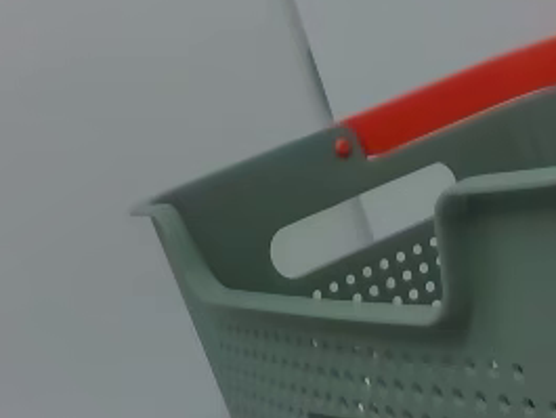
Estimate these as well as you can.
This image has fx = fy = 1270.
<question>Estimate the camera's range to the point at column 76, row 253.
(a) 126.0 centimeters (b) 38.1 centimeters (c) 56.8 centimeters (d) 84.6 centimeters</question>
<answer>d</answer>
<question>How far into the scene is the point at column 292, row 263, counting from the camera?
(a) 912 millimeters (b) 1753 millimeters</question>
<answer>a</answer>
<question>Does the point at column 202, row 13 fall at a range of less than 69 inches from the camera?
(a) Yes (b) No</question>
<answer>a</answer>
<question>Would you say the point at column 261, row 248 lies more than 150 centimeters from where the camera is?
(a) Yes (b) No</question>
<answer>b</answer>
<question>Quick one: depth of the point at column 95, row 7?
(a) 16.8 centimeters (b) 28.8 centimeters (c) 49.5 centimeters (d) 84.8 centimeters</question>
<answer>d</answer>
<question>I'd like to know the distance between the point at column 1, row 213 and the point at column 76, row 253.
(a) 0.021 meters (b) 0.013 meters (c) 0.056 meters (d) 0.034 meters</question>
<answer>c</answer>
